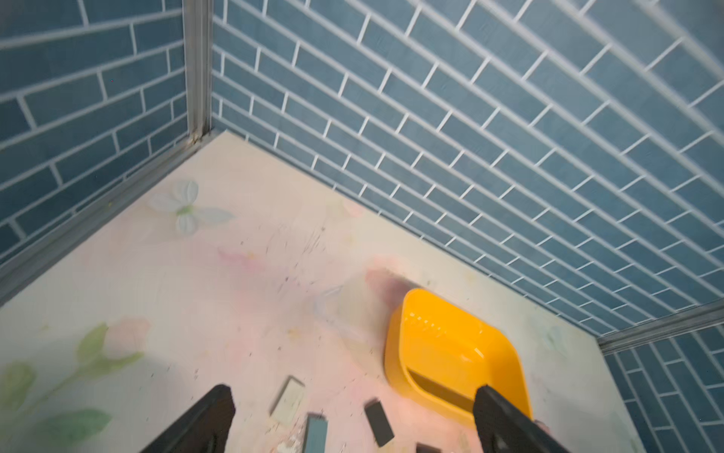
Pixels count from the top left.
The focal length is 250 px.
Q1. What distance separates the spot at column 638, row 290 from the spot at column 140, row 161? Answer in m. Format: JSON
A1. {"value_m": 1.106}

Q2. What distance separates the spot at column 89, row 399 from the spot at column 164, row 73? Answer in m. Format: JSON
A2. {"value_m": 0.448}

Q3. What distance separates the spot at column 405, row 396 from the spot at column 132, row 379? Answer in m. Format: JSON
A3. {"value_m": 0.339}

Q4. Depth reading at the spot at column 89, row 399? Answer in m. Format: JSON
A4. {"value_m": 0.250}

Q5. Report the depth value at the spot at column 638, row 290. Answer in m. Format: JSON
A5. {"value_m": 0.612}

